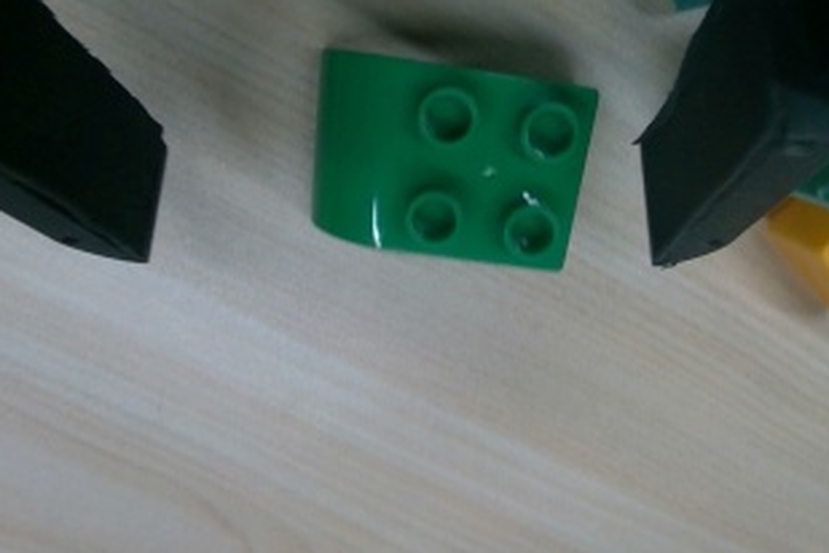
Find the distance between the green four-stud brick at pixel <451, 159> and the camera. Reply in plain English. Along the camera's viewing axis, the green four-stud brick at pixel <451, 159> is 9.8 cm out.
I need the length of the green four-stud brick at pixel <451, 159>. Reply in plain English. The physical length of the green four-stud brick at pixel <451, 159> comes to roughly 4.7 cm.
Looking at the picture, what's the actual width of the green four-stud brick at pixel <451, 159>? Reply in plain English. To fit around the green four-stud brick at pixel <451, 159>, the fingers should spread 3.1 cm.
